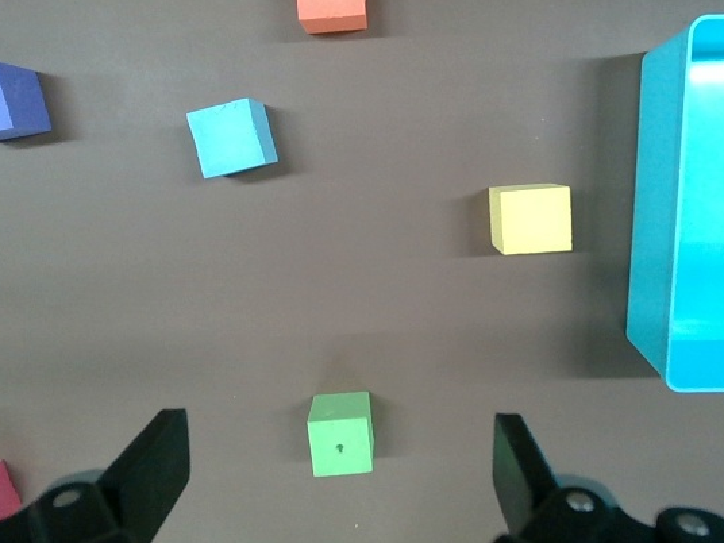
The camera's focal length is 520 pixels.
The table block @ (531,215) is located 36 cm from the end effector's fingertips.
